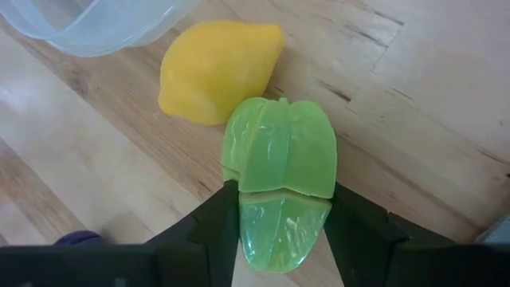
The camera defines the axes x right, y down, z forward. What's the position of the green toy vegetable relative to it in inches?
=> 0.3, 0.2, 3.4
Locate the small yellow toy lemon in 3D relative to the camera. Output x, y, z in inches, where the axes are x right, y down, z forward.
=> -0.5, -1.4, 3.9
